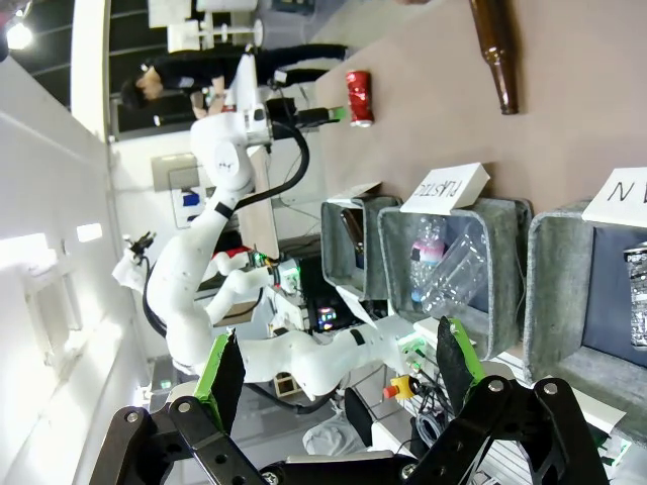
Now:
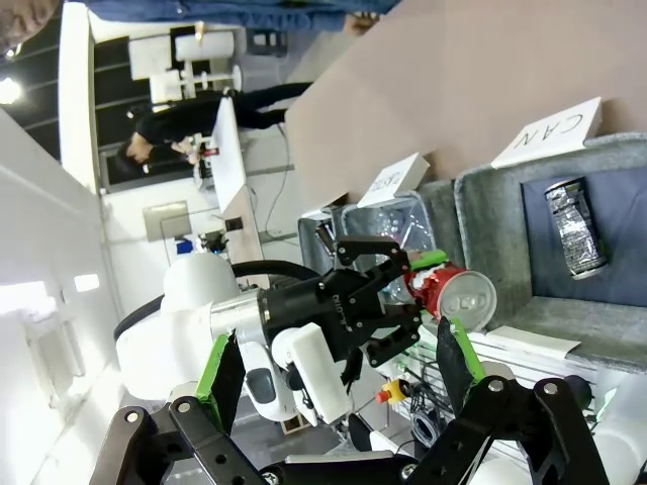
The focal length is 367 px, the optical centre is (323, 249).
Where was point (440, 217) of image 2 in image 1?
[501, 247]
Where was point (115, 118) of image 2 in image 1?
[129, 67]
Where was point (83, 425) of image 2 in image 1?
[77, 382]
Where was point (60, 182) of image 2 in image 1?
[68, 130]
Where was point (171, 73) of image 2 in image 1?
[190, 23]
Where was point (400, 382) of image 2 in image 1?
[410, 379]
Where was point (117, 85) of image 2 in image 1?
[133, 32]
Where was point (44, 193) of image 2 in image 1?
[51, 141]
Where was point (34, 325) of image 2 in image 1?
[33, 279]
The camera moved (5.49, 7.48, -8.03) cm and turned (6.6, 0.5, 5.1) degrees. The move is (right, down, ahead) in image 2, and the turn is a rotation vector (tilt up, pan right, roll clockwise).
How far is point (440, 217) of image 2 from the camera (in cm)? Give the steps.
In image 1: (501, 247)
Lens distortion: too large to triangulate
Estimated depth ≈ 51.6 cm
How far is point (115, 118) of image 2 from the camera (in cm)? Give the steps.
In image 1: (129, 67)
Lens distortion: too large to triangulate
Estimated depth ≈ 473.5 cm
